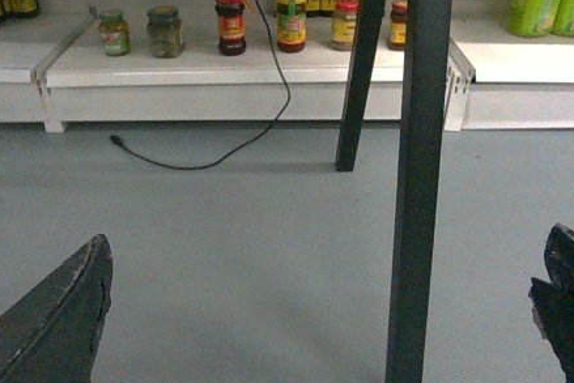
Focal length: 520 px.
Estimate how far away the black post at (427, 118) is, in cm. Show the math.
True span ~ 4.0 cm
Endpoints: (403, 117), (443, 120)
Span in pixels = sqrt((443 - 403)**2 + (120 - 117)**2) = 40 px
Depth = focal length * true span / span in pixels = 520 * 4.0 / 40 = 52.0 cm
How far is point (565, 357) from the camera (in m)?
0.09
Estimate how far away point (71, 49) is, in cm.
128.7
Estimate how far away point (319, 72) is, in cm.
116.6
